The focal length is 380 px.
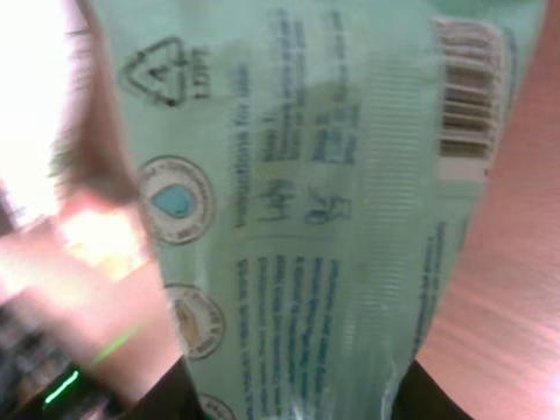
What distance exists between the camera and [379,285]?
0.214 ft

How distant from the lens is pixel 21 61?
21.3 centimetres

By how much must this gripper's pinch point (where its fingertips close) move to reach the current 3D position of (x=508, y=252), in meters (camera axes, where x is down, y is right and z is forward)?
(-0.019, 0.079, 0.038)

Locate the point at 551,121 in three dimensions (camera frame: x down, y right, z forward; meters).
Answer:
(-0.027, 0.082, 0.110)

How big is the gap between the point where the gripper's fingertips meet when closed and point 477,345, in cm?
10.3

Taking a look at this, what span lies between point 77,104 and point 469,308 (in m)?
0.259

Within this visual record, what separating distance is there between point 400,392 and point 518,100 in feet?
0.321

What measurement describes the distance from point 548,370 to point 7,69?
0.297 m

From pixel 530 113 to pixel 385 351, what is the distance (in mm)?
93

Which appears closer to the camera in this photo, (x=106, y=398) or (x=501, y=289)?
(x=501, y=289)

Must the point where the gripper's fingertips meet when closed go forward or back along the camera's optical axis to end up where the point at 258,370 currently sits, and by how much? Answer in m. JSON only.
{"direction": "back", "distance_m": 0.032}

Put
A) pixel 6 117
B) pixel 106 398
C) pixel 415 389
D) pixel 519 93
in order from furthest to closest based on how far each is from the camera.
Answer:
pixel 106 398
pixel 6 117
pixel 519 93
pixel 415 389

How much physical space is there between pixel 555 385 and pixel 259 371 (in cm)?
14.3

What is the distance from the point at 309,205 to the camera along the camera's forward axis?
66 millimetres

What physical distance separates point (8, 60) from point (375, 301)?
237 millimetres

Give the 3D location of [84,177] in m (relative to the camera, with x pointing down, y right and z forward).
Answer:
(-0.024, -0.145, 0.286)

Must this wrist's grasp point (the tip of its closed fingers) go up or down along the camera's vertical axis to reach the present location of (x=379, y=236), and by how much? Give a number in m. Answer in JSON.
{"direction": "up", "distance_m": 0.030}

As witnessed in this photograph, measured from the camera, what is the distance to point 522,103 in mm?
113

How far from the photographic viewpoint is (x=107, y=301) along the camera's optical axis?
367 millimetres

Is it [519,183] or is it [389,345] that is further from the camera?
[519,183]

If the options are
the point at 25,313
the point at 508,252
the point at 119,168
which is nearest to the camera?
the point at 508,252

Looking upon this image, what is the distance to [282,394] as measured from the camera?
62mm

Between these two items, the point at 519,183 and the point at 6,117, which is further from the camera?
the point at 6,117

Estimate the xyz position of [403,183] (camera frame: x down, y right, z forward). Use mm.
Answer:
(-5, 22, 66)

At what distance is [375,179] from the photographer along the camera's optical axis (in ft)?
0.218

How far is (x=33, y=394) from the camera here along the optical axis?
18.33 inches

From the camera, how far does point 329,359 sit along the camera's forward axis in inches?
2.53
